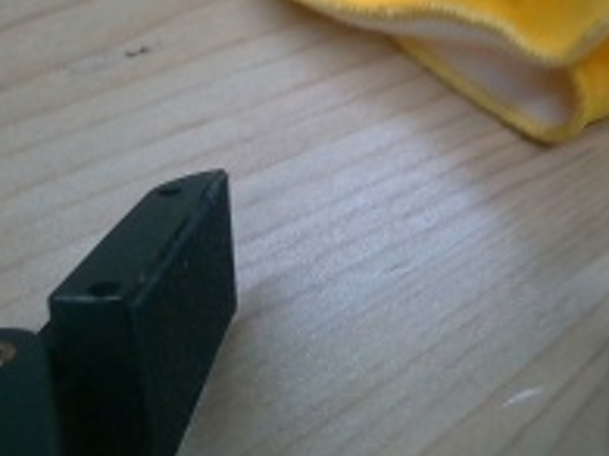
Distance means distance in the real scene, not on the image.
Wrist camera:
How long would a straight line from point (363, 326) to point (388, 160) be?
~3.1 cm

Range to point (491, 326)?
~10.8 cm

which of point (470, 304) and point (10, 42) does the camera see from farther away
Point (10, 42)

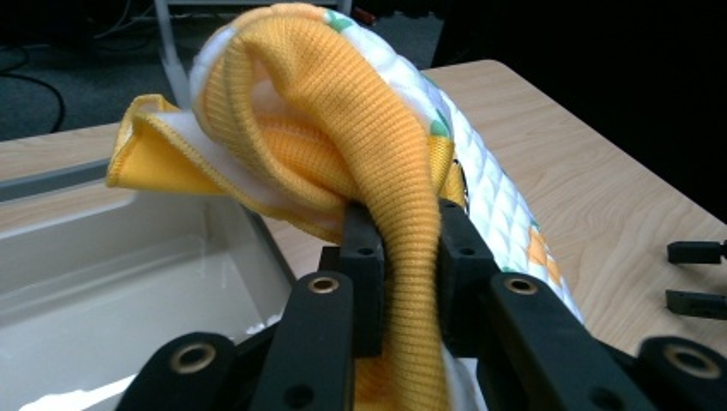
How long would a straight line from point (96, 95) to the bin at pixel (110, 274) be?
~138.7 cm

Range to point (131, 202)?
~24.3 cm

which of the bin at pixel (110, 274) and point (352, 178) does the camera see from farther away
The bin at pixel (110, 274)

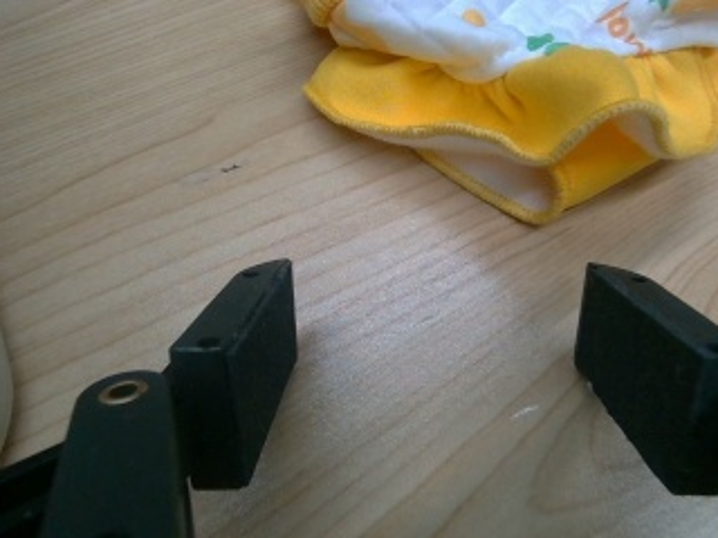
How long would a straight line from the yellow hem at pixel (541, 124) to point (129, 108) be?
~11.8 cm

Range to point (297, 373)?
~10.5 cm

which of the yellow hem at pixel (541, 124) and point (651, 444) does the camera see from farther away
The yellow hem at pixel (541, 124)

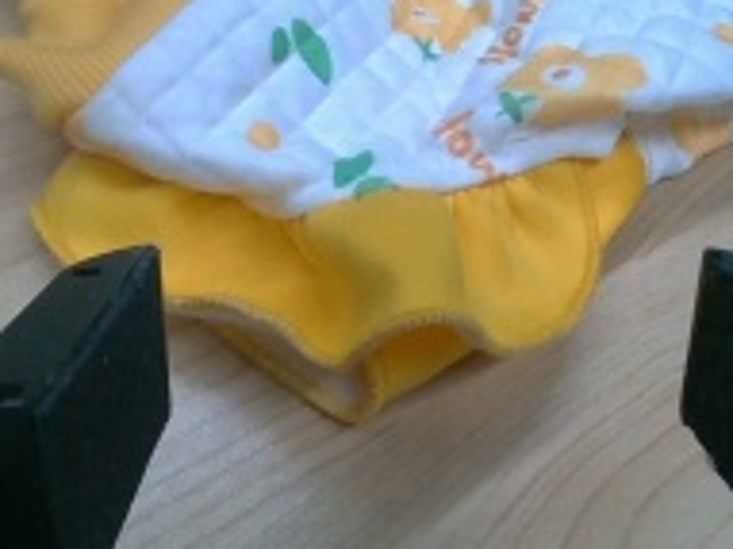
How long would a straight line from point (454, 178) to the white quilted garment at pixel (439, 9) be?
~6.1 cm

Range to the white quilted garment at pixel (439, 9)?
~19.8 cm

